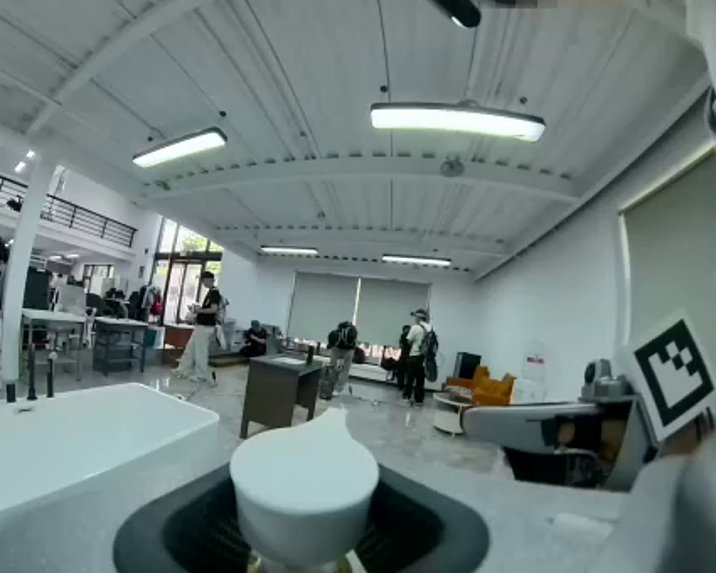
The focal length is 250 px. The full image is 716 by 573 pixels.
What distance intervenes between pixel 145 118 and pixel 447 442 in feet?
15.77

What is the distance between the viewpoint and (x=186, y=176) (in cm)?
284.2

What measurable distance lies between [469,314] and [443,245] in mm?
2218

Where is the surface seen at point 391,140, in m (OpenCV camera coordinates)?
(0.354, -1.369, 2.320)

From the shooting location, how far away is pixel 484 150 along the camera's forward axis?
225.2 centimetres

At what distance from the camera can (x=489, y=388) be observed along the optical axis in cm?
387.0

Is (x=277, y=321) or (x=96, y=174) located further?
(x=277, y=321)

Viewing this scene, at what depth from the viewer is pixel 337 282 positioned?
5850 millimetres

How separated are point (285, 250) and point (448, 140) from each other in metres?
3.60

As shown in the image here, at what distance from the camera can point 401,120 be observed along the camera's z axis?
167.3cm

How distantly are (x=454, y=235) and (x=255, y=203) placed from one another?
323.1 cm

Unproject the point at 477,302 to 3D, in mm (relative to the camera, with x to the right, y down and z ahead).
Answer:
(2753, 316, 5798)

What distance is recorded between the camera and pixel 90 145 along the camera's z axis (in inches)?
72.45

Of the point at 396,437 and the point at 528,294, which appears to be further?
the point at 528,294

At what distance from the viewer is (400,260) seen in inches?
183.16

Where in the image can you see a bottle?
(304, 528)

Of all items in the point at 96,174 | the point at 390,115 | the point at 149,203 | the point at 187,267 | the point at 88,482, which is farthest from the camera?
the point at 187,267

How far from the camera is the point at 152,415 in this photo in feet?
3.34
